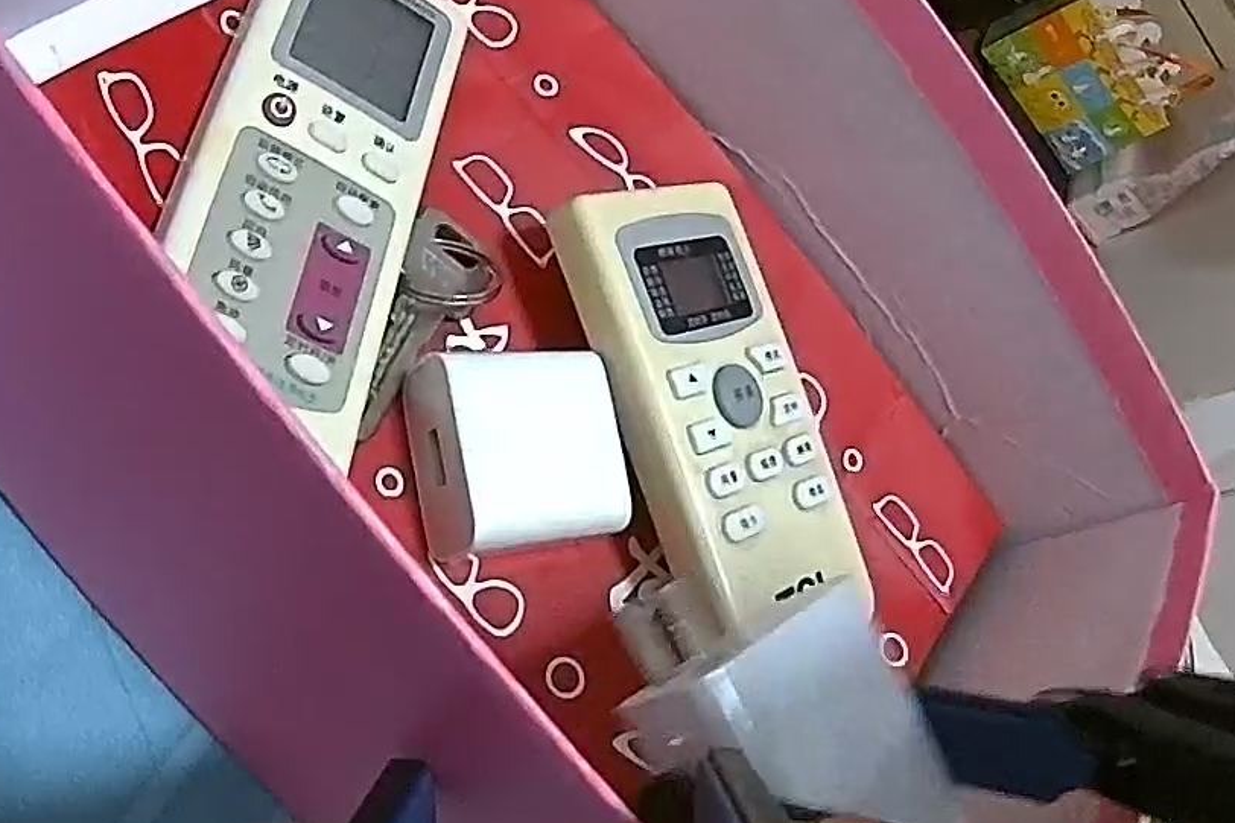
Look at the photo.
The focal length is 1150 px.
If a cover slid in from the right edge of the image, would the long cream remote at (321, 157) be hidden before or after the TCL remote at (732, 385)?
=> After
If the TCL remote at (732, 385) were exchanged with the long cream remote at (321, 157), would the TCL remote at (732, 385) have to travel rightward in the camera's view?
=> No
